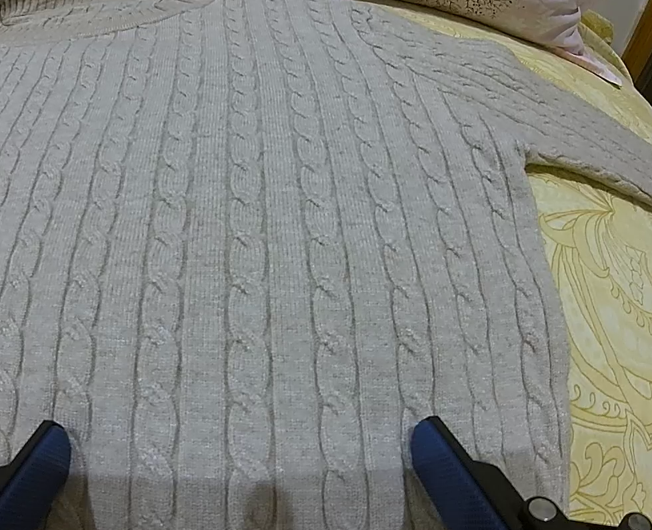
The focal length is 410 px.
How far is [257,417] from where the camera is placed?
0.374 ft

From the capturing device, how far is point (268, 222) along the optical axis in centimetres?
15.1

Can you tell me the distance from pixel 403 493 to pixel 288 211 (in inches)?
4.22

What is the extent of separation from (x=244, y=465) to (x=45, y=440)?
5.8 cm

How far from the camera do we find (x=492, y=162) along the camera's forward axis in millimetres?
198

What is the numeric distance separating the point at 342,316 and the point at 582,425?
0.361ft

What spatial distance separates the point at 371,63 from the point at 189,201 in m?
0.155

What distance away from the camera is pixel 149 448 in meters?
0.102

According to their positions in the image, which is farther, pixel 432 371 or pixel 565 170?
pixel 565 170

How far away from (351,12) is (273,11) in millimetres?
61

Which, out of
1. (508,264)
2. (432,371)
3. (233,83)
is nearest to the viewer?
(432,371)

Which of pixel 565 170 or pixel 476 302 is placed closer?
pixel 476 302

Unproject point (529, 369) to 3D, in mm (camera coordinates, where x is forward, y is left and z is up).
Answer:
(139, -80, -36)

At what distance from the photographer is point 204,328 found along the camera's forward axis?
12.7 cm

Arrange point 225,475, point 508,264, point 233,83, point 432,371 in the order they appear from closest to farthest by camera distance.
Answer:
point 225,475 < point 432,371 < point 508,264 < point 233,83

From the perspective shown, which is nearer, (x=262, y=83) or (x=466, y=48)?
(x=262, y=83)

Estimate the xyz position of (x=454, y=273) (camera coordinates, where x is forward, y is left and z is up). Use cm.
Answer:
(15.5, -5.1, -0.2)

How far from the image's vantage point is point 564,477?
11.9 cm

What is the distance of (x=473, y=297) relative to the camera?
0.494ft

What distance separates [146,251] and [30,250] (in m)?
0.048

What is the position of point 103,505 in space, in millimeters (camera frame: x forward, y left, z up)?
(90, 62, -69)

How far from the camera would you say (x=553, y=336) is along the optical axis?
14.8 centimetres

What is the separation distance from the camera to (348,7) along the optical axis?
26.9cm
